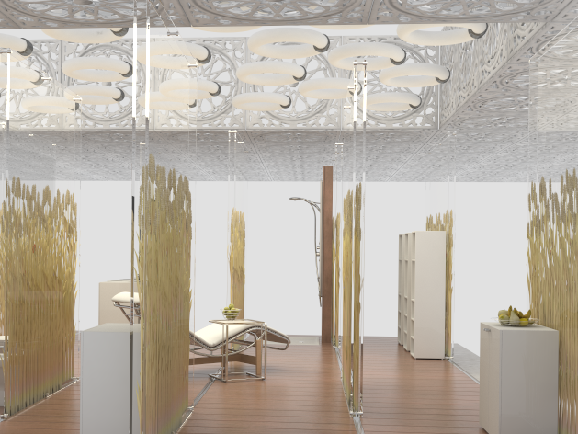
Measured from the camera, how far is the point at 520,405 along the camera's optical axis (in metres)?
5.12

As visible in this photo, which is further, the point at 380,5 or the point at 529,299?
the point at 529,299

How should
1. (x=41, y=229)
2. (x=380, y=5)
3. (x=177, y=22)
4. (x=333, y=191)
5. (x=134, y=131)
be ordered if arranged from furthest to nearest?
1. (x=333, y=191)
2. (x=41, y=229)
3. (x=177, y=22)
4. (x=380, y=5)
5. (x=134, y=131)

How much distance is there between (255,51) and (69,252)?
2.44m

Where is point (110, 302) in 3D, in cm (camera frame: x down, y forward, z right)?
(111, 1052, -233)

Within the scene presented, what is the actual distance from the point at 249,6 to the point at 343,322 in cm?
299

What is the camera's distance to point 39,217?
20.5 ft

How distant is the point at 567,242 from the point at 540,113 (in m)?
1.08

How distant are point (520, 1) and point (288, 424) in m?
3.18

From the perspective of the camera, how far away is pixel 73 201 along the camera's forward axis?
7168 mm

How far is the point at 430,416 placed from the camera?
604cm

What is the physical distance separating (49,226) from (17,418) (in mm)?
1617

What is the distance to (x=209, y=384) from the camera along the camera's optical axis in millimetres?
7328

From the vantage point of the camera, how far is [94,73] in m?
8.56

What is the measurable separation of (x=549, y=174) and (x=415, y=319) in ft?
13.8

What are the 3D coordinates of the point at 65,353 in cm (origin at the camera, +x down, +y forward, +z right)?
(118, 693, -194)

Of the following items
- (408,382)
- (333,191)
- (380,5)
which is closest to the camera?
(380,5)

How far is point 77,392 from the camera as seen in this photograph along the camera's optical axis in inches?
266

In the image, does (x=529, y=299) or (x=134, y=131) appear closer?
(x=134, y=131)

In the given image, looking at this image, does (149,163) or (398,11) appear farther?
(398,11)

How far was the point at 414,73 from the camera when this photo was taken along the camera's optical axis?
27.3 ft

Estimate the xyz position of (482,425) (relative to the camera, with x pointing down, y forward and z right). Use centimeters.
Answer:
(142, 557, 132)

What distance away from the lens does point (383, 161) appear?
553 inches
